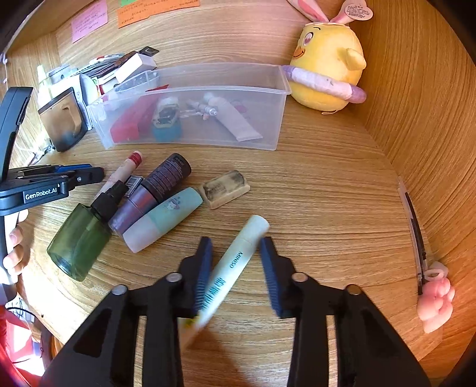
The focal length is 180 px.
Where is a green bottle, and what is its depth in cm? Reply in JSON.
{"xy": [80, 238], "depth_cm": 9.7}
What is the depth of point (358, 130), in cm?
24.3
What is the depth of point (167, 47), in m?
0.291
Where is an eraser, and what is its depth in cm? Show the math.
Pixel: (225, 187)
Endpoints: (203, 199), (245, 178)
Apparent span = sqrt((245 - 203)**2 + (199 - 178)**2) = 47 px
Physical span ~ 4.0 cm
Depth = focal length * physical span / apparent span = 180 * 4.0 / 47 = 15.3 cm
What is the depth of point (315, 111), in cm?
27.7
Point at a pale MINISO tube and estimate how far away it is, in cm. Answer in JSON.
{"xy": [234, 262], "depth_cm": 11.1}
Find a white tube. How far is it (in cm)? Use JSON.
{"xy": [234, 118], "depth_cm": 17.5}
